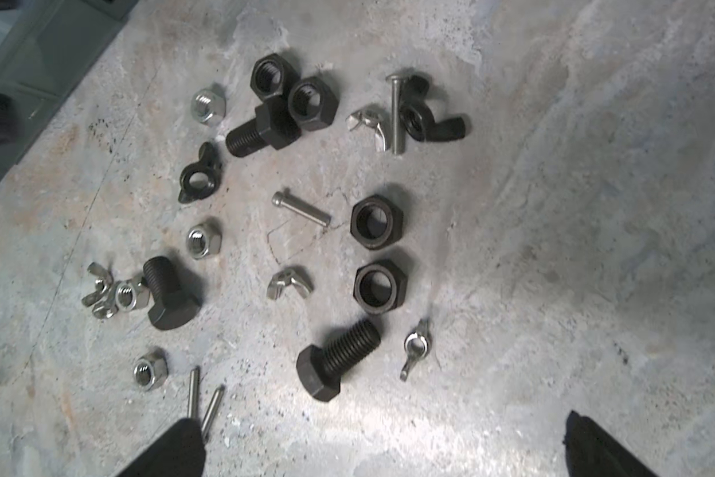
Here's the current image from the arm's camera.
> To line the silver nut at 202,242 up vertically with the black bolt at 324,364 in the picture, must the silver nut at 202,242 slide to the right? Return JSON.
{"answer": "yes"}
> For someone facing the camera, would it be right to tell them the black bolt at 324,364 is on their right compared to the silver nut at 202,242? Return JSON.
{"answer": "no"}
